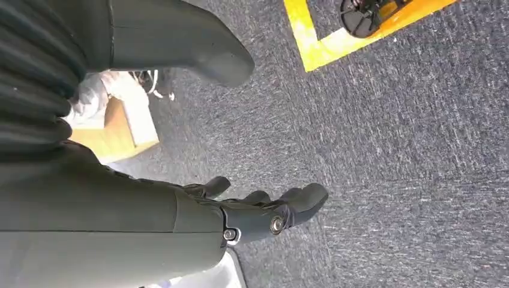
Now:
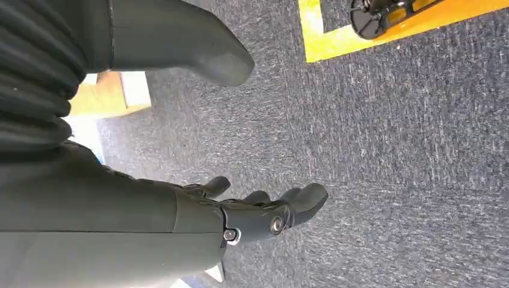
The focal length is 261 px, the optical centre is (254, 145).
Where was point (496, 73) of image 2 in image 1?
[502, 46]
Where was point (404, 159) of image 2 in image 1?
[423, 151]
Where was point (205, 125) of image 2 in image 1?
[214, 151]
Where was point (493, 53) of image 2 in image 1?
[494, 27]
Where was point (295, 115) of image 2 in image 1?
[302, 126]
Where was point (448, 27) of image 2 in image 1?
[441, 11]
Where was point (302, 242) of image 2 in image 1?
[331, 257]
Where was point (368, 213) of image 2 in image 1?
[396, 214]
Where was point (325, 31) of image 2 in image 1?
[319, 38]
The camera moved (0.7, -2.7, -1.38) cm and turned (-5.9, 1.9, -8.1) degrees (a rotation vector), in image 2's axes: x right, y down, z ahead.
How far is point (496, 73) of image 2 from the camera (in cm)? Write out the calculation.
Match in image 1: (502, 46)
Lens distortion: small
With the camera's turn undone = (502, 46) rotated by (5.9, -1.9, 8.1) degrees = (508, 54)
Parallax in y = 54 - 73 = -19 px
Pixels from centre = 54 - 145 = -91 px
Depth = (focal length * move down - pixels from centre * move ahead) / parallax = (261 * (-2.7) - (-91) * (-1.38)) / (-19) = (-704.7 - 125.58) / (-19) = -830.28 / (-19) = 43.7 cm
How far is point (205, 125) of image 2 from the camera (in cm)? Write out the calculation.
Match in image 1: (214, 151)
Lens distortion: small
With the camera's turn undone = (214, 151) rotated by (5.9, -1.9, 8.1) degrees = (206, 118)
Parallax in y = 118 - 125 = -7 px, too small to triangulate
Depth by eye ≈ 110.3 cm
